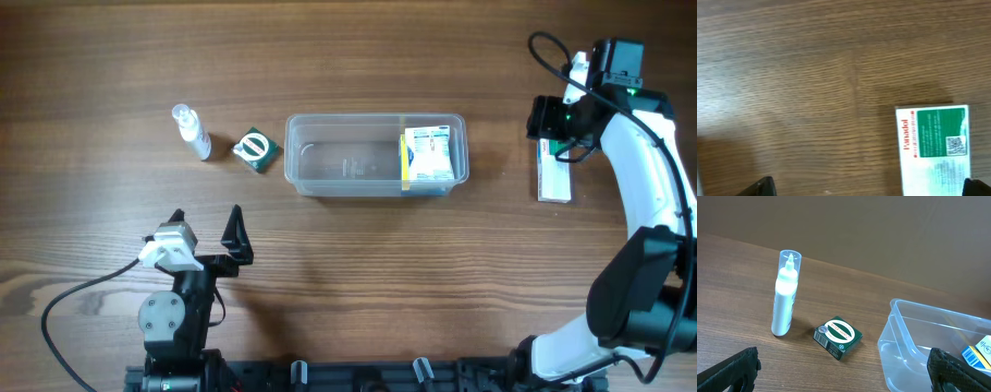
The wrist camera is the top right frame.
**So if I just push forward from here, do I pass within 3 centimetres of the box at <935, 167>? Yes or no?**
no

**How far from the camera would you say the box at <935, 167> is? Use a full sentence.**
The z-distance from the camera to the box at <935, 167> is 18.3 centimetres.

